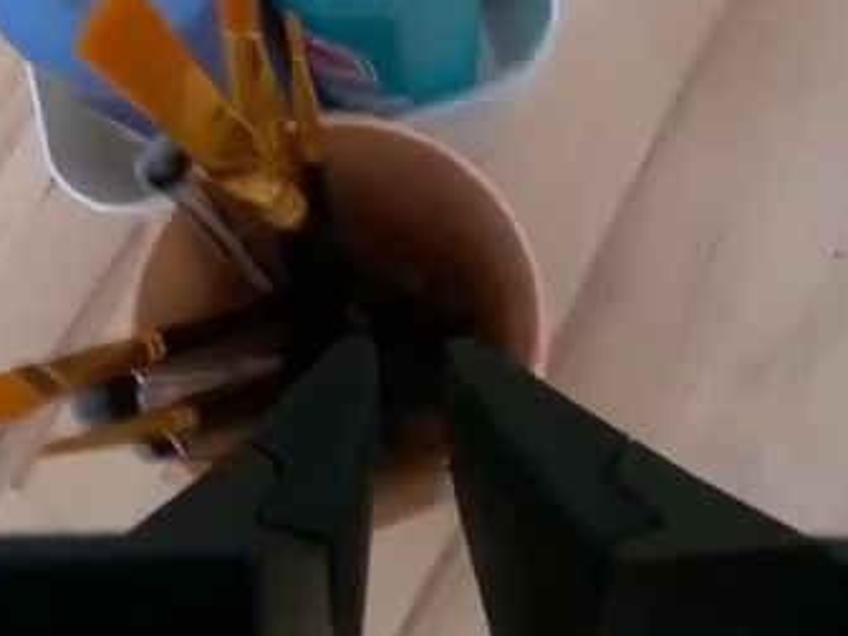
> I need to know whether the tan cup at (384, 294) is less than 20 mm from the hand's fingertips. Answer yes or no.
no
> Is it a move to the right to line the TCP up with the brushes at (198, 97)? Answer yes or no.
no
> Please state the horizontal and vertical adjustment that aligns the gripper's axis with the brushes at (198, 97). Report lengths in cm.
3.1 cm to the left; 3.4 cm up
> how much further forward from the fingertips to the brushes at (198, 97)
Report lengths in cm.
2.5 cm
